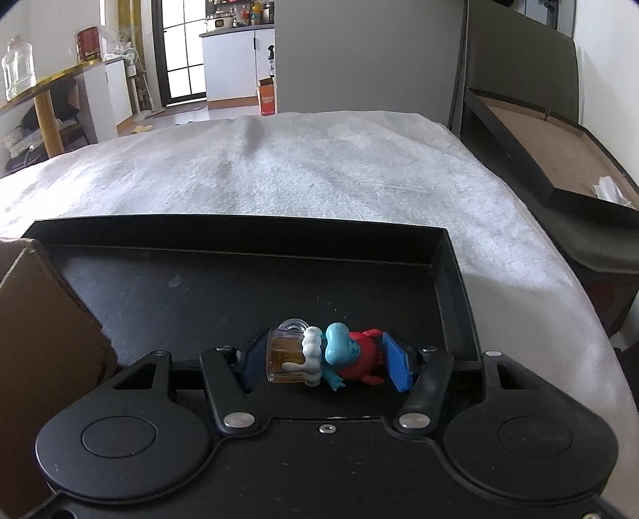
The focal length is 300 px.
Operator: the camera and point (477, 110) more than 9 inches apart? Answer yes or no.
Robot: Yes.
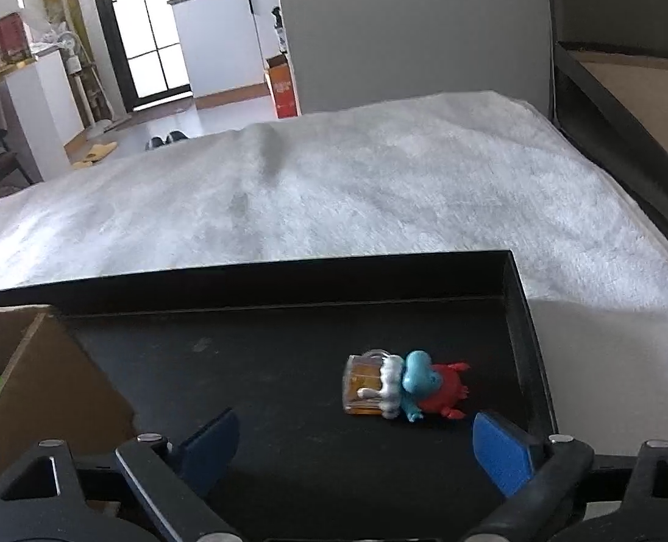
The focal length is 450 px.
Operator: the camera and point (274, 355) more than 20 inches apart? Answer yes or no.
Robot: No.
